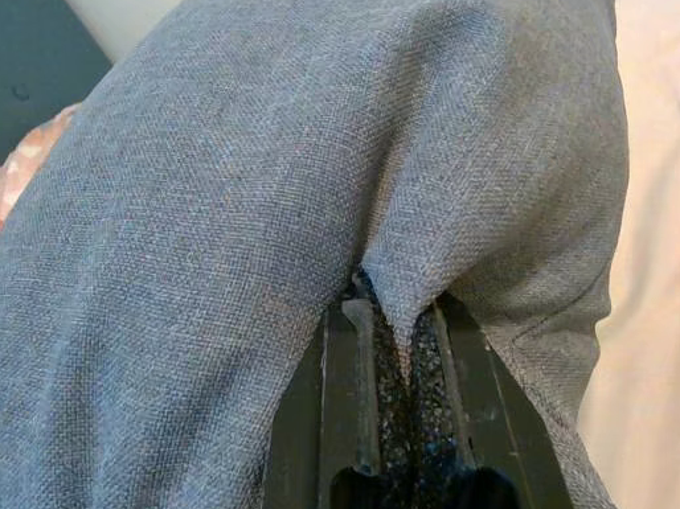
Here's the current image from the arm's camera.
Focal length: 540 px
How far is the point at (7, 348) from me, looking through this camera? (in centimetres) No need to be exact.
I'd estimate 11 cm.
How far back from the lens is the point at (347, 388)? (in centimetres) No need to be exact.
About 8 cm.
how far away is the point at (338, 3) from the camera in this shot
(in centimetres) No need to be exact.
Somewhere near 13 cm.
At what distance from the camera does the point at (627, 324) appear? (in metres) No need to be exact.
About 0.35 m.
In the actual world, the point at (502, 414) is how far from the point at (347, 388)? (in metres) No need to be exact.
Close to 0.02 m.
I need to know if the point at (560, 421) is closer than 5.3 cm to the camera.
no
